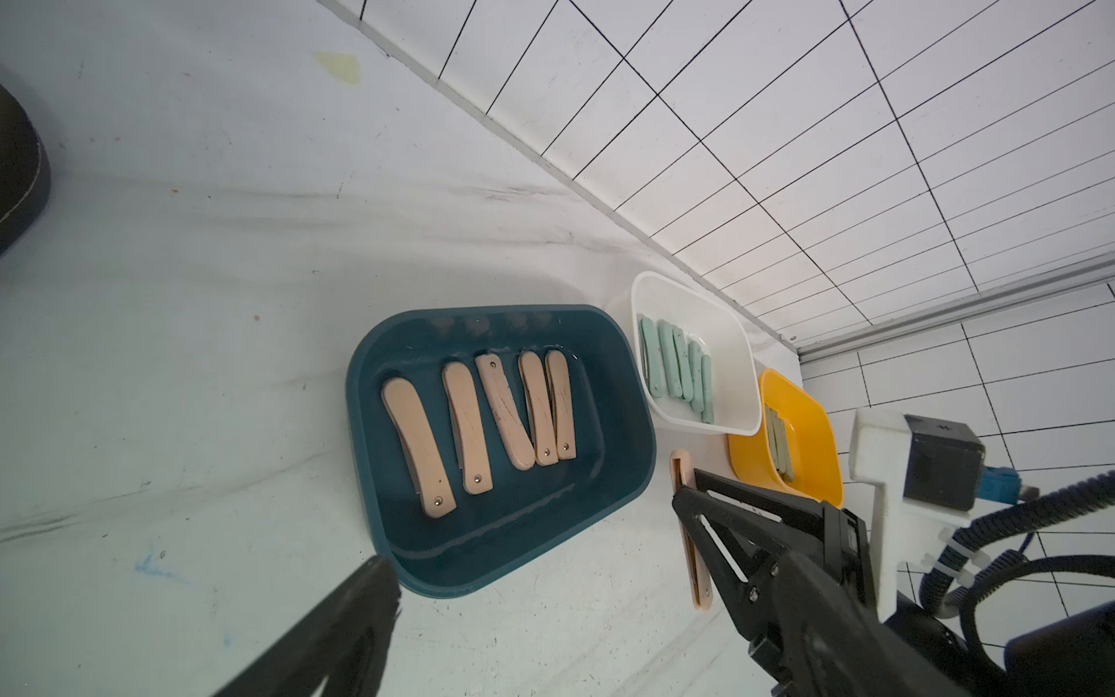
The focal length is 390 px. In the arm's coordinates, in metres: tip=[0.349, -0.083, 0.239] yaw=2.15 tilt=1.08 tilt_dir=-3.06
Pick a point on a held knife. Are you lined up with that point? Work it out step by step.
Held knife: pixel (680, 467)
Going straight down, the gripper lands at: (344, 553)
Error right in the picture ≈ 0.163 m
Error up in the picture ≈ 0.048 m
Picture right, in the arm's axes = (cos(yaw), sin(yaw)) = (cos(2.15), sin(2.15)) = (-0.547, 0.837)
Picture up, in the arm's axes = (-sin(yaw), cos(yaw)) = (-0.837, -0.547)
Move = error right × picture right + error up × picture up = 0.163 × (-0.547, 0.837) + 0.048 × (-0.837, -0.547) = (-0.129, 0.110) m
Goal = tip + move = (0.349, -0.083) + (-0.129, 0.110) = (0.220, 0.027) m
Length of the move = √((-0.129)² + 0.110²) = 0.170 m
Lined up (within 0.02 m)? 0.170 ≥ 0.02, so no
